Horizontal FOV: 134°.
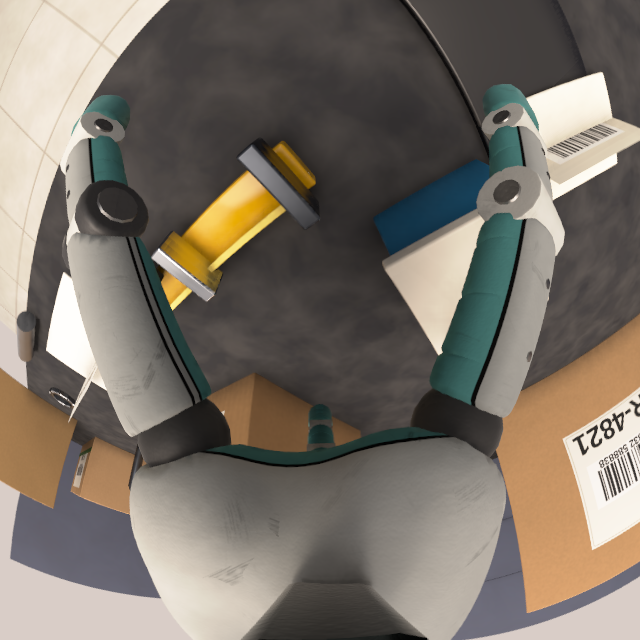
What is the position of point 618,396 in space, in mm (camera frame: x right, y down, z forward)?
(531, 136, 261)

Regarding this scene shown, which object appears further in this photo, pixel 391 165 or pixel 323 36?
pixel 391 165

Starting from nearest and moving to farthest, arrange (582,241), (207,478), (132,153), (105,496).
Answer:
1. (207,478)
2. (132,153)
3. (582,241)
4. (105,496)

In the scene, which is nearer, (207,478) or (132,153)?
(207,478)

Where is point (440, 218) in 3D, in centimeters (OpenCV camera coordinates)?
(6.8, -5.8, 13.8)

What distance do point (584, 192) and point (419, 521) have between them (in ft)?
0.997

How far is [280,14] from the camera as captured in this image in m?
0.083

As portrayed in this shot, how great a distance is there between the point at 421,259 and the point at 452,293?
3.5cm

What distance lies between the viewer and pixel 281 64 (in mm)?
108

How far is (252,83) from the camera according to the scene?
0.379 feet

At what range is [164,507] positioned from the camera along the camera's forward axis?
2.9cm

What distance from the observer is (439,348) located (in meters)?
0.185

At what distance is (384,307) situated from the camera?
0.249 m

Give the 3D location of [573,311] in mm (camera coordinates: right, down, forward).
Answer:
(352, -12, 264)

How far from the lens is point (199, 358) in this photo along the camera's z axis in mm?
296

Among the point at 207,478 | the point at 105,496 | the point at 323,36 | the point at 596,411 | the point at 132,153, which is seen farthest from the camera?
the point at 105,496

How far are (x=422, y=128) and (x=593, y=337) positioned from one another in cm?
48.6

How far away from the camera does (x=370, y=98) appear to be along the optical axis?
0.411 ft

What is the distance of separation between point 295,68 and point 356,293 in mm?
181

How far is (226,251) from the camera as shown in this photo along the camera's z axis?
0.563 ft

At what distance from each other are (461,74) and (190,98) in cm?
16.6

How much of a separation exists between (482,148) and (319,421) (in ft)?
0.753

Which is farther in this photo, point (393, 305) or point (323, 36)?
point (393, 305)
